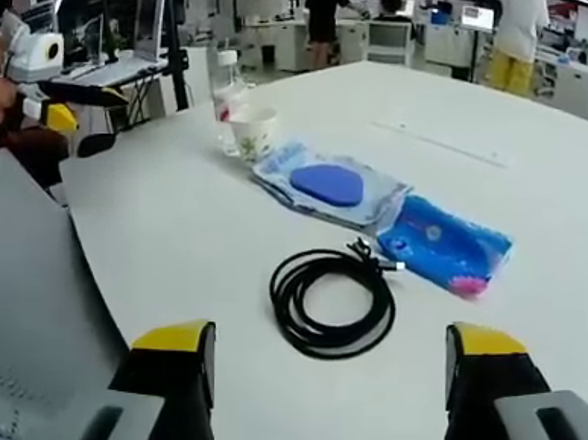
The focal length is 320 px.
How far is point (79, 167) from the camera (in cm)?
52.3
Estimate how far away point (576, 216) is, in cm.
37.9
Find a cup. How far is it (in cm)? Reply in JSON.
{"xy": [259, 129], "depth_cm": 45.7}
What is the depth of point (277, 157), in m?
0.48
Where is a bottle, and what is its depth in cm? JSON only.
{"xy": [225, 82], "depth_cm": 47.1}
